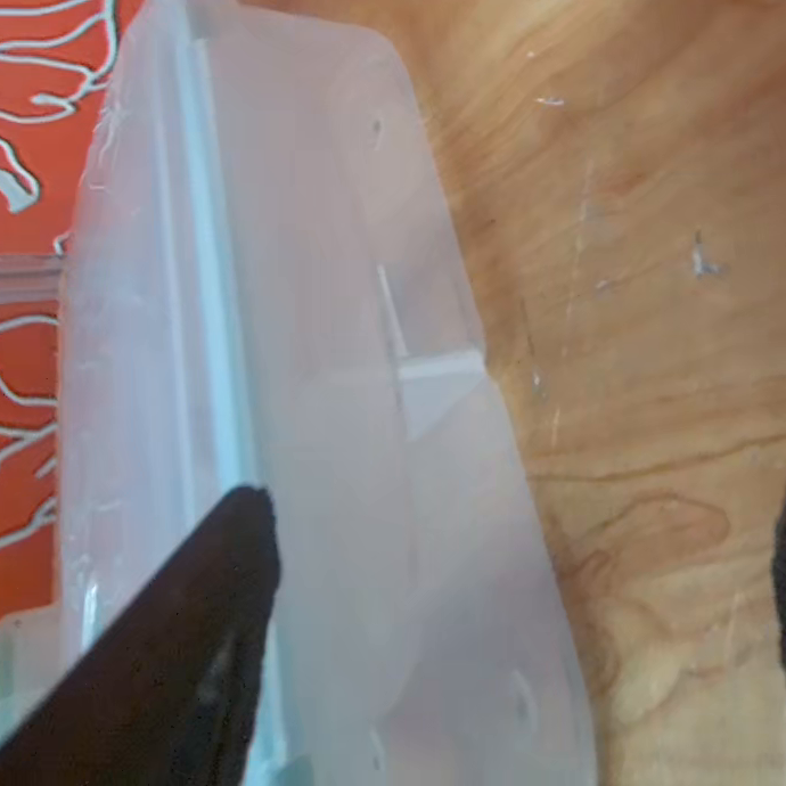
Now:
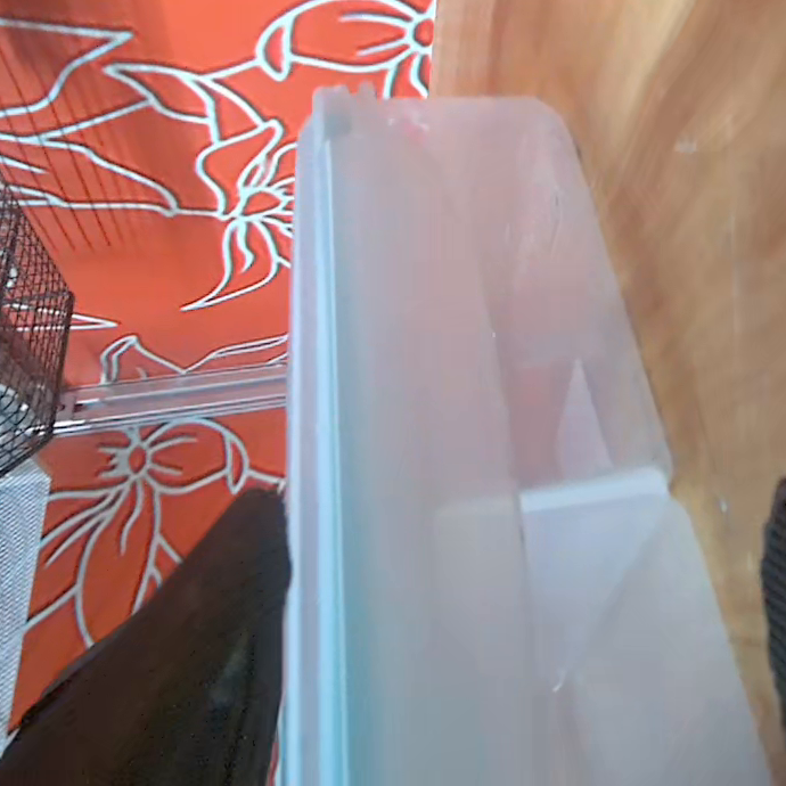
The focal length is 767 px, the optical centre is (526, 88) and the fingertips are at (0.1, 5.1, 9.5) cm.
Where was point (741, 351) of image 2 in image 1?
[579, 263]
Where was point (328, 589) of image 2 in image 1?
[226, 466]
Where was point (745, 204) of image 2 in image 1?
[606, 154]
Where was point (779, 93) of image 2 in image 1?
[656, 78]
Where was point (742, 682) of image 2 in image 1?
[535, 508]
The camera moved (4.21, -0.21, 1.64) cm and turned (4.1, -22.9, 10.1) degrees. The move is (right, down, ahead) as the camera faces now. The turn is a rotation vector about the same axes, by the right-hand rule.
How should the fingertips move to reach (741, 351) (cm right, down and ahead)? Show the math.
Same point in image 1: (579, 263)
Lens distortion: small
Corrected for the turn = (579, 263) rotated by (-4.1, 22.9, -10.1) degrees = (960, 305)
Disparity in x = 960 - 741 = 219 px
Pixels from centre = 960 - 526 = 434 px
Depth = (focal length * move right - pixels from centre * move ahead) / disparity = (767 * 4.21 - 434 * 1.64) / 219 = (3229.07 - 711.76) / 219 = 2517.31 / 219 = 11.5 cm
Right of the camera: about 3.2 cm
Down from the camera: about 3.7 cm
From the fingertips = (right, down, depth) - fingertips = (3.2, 3.7, 11.5) - (0.1, 5.1, 9.5) = (3.1, -1.4, 2.0) cm
Between the fingers? no
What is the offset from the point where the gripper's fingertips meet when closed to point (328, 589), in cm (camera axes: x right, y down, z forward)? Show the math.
Same point in image 1: (226, 466)
Lens distortion: small
Corrected for the turn = (226, 466) rotated by (-4.1, 22.9, -10.1) degrees = (613, 534)
Disparity in x = 613 - 328 = 285 px
Pixels from centre = 613 - 526 = 87 px
Depth = (focal length * move right - pixels from centre * move ahead) / disparity = (767 * 4.21 - 87 * 1.64) / 285 = (3229.07 - 142.68) / 285 = 3086.39 / 285 = 10.8 cm
Right of the camera: about -2.8 cm
Down from the camera: about 6.6 cm
From the fingertips = (right, down, depth) - fingertips = (-2.8, 6.6, 10.8) - (0.1, 5.1, 9.5) = (-2.9, 1.5, 1.3) cm
Between the fingers? no
